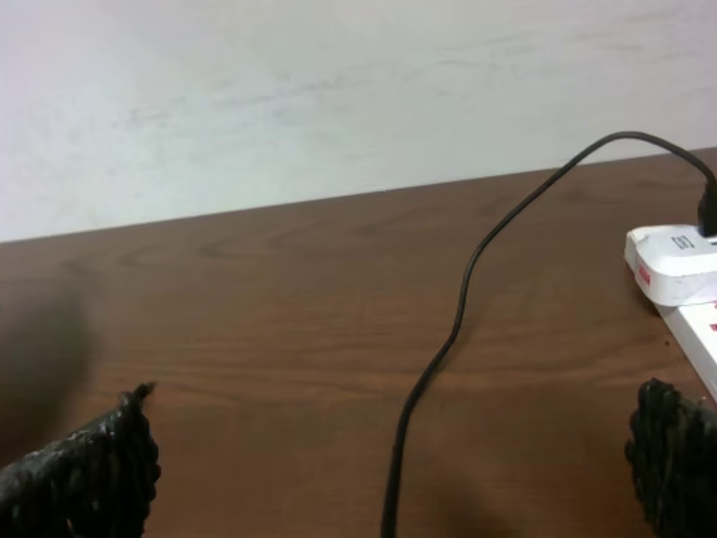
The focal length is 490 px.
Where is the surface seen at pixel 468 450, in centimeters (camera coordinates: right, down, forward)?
(6.4, 10.5, 27.9)

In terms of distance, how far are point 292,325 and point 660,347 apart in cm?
28.1

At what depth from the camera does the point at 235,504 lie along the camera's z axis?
28.6 cm

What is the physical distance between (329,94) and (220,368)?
0.347 meters

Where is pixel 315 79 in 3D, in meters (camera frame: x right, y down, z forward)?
(-0.049, -0.222, 0.570)

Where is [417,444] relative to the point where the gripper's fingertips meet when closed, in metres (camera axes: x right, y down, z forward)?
(0.032, 0.071, 0.196)

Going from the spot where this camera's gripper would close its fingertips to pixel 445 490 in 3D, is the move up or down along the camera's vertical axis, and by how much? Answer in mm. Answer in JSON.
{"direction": "down", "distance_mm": 86}

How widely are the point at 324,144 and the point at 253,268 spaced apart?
0.622ft

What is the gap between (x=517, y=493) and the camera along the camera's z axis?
25.0 cm

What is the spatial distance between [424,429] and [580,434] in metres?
0.090

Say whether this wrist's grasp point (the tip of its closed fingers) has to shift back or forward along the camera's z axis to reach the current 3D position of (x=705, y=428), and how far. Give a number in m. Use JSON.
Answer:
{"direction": "back", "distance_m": 0.020}

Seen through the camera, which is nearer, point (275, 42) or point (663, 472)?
point (663, 472)

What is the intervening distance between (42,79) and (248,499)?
60.2cm

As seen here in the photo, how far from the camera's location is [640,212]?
44.9 cm

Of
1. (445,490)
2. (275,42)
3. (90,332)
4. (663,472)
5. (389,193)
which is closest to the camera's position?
(663,472)

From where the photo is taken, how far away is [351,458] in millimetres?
294

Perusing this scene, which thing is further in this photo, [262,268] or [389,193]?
[389,193]

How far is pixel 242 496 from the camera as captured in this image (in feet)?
0.948

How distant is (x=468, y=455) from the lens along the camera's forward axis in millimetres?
277

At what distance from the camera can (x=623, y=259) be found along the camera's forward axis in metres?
0.395

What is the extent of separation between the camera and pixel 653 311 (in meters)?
0.336

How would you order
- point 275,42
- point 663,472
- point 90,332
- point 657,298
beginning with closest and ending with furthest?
1. point 663,472
2. point 657,298
3. point 90,332
4. point 275,42

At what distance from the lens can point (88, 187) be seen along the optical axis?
0.697 meters

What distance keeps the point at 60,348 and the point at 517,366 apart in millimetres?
424

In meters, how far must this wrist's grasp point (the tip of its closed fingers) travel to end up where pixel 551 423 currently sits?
0.223

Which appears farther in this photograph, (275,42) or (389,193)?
(389,193)

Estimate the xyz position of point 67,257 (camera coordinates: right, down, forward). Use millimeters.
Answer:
(-394, -15, 673)
